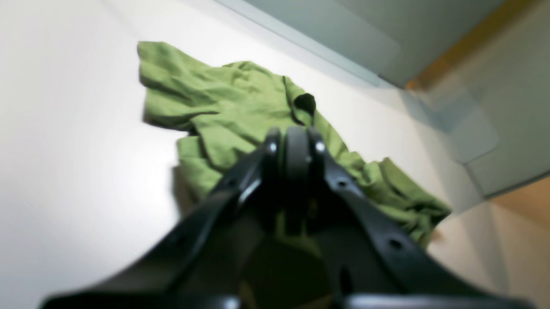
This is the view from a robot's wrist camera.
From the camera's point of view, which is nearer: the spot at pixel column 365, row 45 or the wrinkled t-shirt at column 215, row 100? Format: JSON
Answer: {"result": "wrinkled t-shirt at column 215, row 100"}
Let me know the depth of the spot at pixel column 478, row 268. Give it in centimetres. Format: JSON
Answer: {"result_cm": 45.0}
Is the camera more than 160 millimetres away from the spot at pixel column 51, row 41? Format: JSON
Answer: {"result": true}
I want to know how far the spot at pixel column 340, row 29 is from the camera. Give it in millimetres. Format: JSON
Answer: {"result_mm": 626}
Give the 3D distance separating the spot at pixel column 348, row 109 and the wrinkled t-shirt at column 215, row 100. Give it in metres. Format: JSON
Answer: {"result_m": 0.290}
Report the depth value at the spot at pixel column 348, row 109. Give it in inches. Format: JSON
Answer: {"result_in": 21.0}
